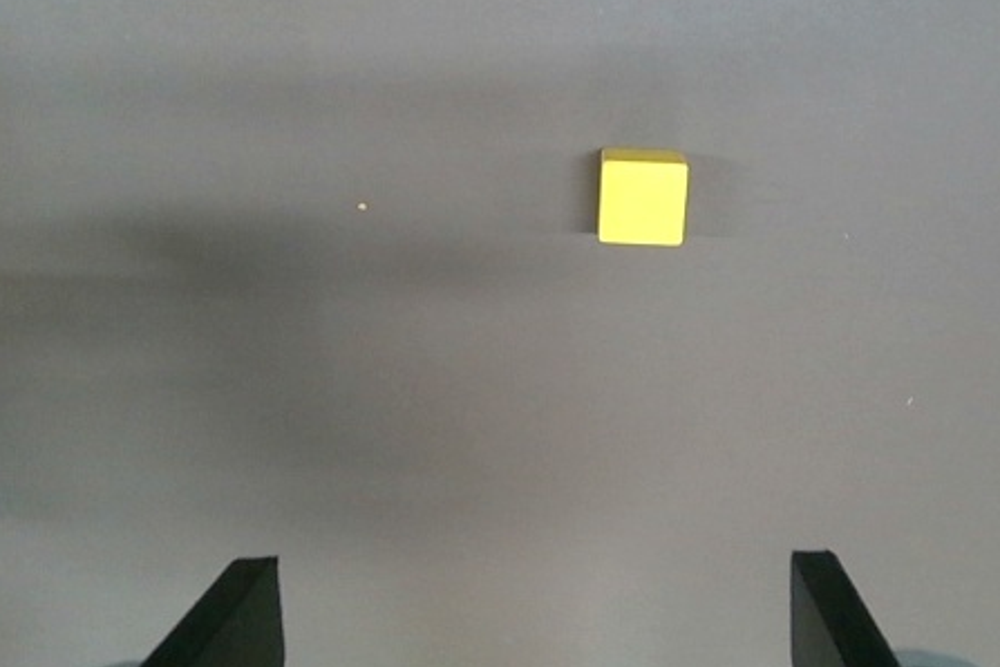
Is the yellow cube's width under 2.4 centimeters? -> no
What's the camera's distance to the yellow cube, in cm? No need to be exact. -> 50 centimeters
